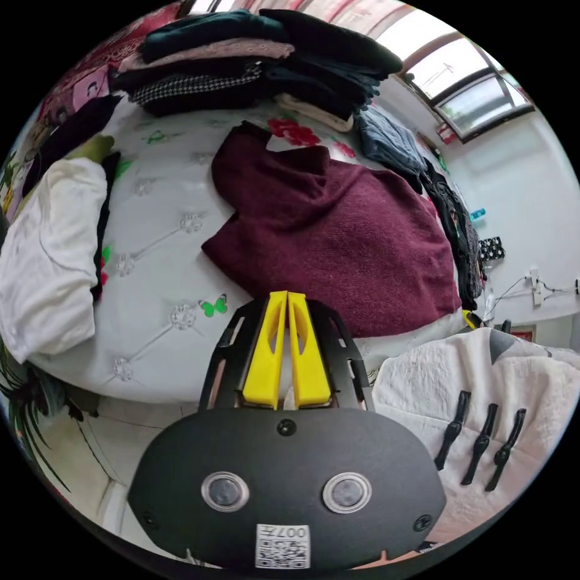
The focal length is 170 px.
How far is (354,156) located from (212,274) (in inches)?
24.62

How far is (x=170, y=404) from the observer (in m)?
0.212

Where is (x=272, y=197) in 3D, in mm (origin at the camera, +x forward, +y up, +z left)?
(328, 191, 37)

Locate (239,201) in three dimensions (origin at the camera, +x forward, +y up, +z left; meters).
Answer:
(0.305, 0.174, 0.099)

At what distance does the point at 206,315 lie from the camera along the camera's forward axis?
0.843 feet

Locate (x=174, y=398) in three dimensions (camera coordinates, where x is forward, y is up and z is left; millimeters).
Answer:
(215, -179, 193)

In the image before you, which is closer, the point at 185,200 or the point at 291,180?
the point at 185,200

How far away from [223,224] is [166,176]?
0.184m

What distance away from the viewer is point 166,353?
0.719 ft

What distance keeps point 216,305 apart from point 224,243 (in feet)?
0.340

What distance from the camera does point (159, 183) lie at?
253 mm

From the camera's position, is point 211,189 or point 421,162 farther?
point 421,162

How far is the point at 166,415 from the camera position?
202 millimetres

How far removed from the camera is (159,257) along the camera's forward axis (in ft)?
0.797

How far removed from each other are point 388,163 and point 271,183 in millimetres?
584

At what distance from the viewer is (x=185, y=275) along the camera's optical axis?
256 millimetres

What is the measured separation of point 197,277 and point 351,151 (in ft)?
2.195

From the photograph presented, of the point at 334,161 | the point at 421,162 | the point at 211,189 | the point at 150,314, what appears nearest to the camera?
the point at 150,314

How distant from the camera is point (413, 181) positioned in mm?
613

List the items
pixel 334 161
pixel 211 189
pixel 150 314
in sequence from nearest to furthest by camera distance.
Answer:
pixel 150 314 < pixel 211 189 < pixel 334 161

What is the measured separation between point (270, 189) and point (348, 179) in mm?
242

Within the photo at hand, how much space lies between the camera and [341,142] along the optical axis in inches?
19.23

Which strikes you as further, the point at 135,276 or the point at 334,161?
the point at 334,161
